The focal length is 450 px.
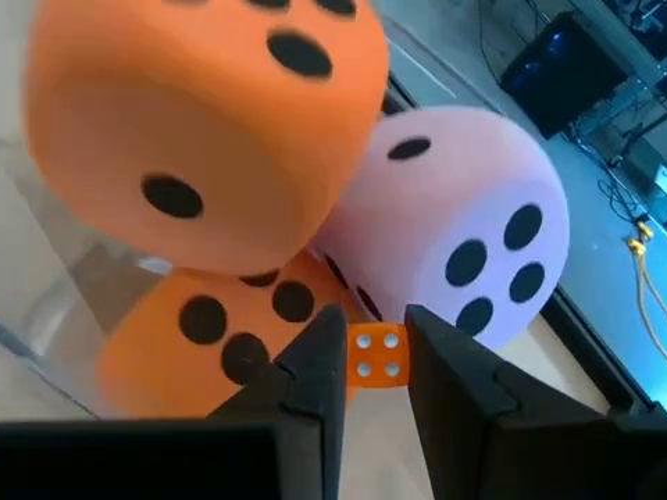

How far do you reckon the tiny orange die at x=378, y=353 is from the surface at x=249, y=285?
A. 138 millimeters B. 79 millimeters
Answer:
B
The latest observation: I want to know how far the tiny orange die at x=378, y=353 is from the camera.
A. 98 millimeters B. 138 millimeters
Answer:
A
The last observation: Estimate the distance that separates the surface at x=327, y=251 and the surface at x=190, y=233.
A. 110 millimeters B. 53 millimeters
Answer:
B
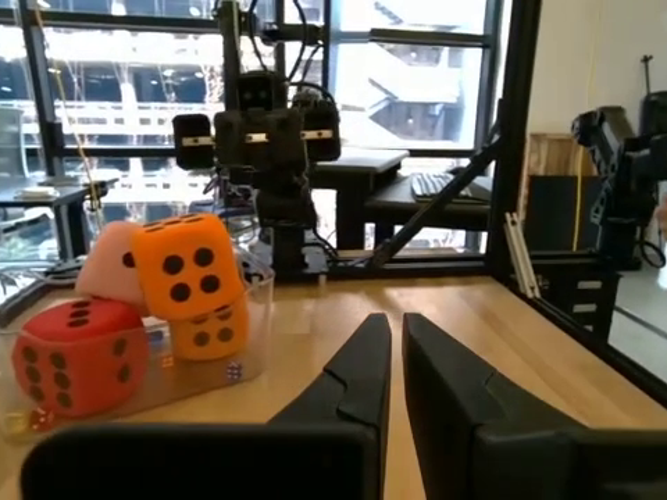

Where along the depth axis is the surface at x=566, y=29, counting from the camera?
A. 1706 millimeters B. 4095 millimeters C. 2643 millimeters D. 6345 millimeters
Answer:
C
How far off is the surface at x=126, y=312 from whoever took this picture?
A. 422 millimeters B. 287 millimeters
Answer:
A
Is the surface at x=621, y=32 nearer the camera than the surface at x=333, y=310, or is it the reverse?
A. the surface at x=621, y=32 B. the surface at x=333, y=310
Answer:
B
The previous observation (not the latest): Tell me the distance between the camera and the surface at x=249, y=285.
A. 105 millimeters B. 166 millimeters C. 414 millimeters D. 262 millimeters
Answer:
B
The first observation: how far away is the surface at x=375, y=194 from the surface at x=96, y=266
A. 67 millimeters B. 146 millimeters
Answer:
B
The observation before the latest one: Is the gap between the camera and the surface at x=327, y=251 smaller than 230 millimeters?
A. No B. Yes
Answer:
B
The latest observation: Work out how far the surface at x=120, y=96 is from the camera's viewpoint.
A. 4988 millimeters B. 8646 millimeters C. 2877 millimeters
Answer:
C
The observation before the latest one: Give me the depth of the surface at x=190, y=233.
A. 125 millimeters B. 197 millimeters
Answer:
A
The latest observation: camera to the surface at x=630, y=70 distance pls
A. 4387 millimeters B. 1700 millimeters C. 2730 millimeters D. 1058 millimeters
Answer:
C
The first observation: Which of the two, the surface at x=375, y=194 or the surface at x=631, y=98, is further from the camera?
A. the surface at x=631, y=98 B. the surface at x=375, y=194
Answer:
A
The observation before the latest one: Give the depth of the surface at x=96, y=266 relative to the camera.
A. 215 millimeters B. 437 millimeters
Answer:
A
